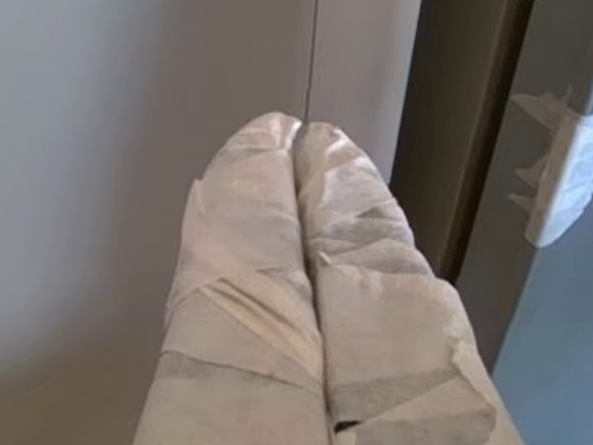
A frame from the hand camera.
1. Tell me the distance from the viewpoint to point x=555, y=19.
roughly 473 mm
2. Please report the distance between the lens and point x=6, y=442.
roughly 520 mm
3. I'd like the distance from the camera to point x=49, y=15.
roughly 357 mm
4. What's the distance from my viewpoint to point x=25, y=98?
roughly 376 mm
5. Depth to point x=438, y=62, please.
roughly 541 mm
6. What's the additional depth of point x=439, y=224 compared with point x=95, y=293?
roughly 126 mm
